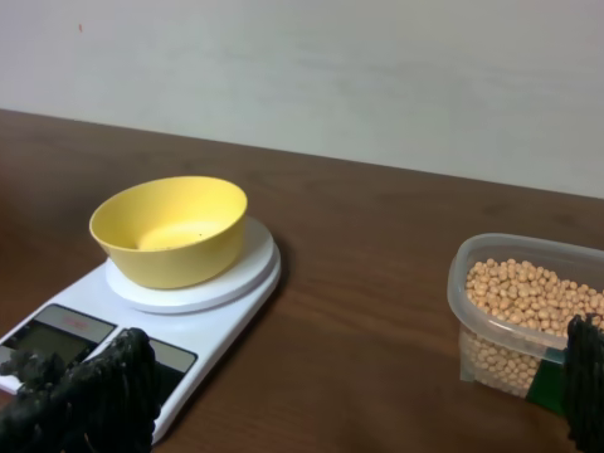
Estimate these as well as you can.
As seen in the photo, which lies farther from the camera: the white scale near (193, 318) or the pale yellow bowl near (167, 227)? The pale yellow bowl
